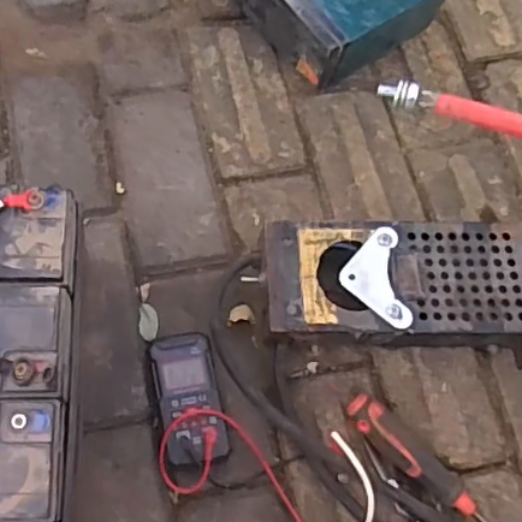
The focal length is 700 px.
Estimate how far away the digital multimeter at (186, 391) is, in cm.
61.8
